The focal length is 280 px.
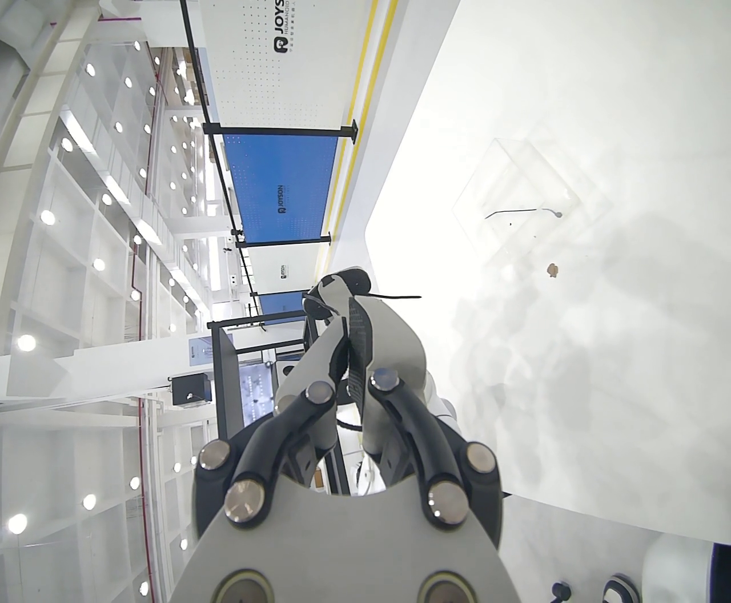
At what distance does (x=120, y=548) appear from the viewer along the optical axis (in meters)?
2.79

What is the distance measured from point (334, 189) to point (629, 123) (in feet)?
7.75

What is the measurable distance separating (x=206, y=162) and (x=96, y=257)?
281.3 centimetres

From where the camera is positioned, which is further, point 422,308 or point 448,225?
point 422,308

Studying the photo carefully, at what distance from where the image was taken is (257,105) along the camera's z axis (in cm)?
154.3

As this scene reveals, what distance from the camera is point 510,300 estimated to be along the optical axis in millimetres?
334

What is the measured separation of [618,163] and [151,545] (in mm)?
4920

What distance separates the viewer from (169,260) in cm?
425.0

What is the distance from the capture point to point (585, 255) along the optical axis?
0.24 metres

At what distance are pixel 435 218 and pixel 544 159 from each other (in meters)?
0.21

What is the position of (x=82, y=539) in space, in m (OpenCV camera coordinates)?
(-2.746, 2.393, 2.381)

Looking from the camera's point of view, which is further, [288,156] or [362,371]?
[288,156]

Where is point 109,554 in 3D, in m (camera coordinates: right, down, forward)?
(-2.706, 2.772, 2.632)

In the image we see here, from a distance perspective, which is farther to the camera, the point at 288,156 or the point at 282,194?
the point at 282,194

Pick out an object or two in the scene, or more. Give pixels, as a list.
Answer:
- clear sheet (517, 194)
- zip tie (401, 297)

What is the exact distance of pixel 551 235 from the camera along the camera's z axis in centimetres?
27.2

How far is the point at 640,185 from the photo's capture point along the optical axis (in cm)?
19.4

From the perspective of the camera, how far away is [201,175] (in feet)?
16.70
